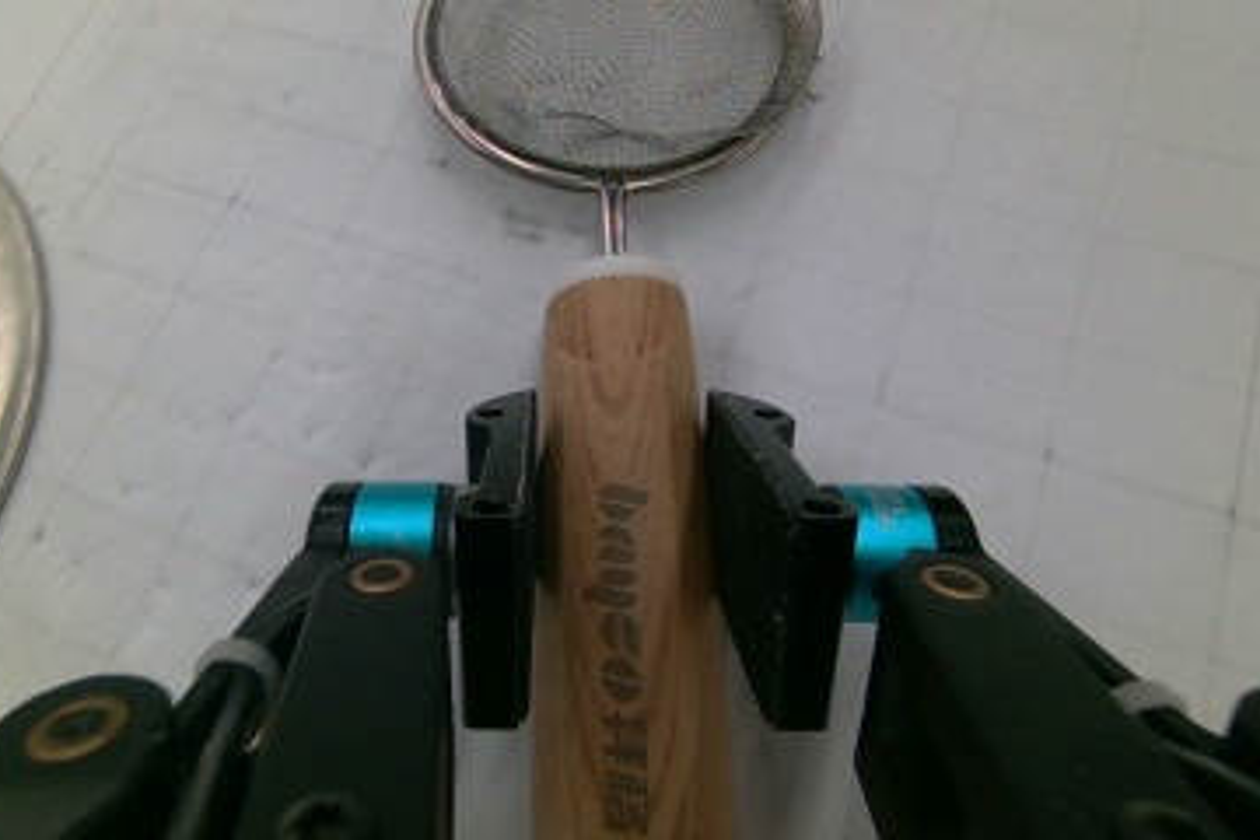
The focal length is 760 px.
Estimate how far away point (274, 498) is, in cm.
12.2
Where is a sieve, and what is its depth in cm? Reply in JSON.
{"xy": [607, 96], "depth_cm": 12.9}
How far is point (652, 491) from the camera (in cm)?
8.4
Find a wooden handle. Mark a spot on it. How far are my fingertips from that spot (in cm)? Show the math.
Where the fingertips would meet: pixel (614, 470), depth ≈ 11.4 cm
Wooden handle: pixel (628, 673), depth ≈ 7.7 cm
Ahead = object depth − fingertip depth = 7.7 − 11.4 = -3.7 cm
Right of the fingertips ≈ -0.2 cm
Down from the fingertips ≈ 1.8 cm
Straight-line distance = √(ahead² + right² + down²) = √((-3.7)² + (-0.2)² + 1.8²) = 4.1 cm
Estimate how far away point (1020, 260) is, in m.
0.12
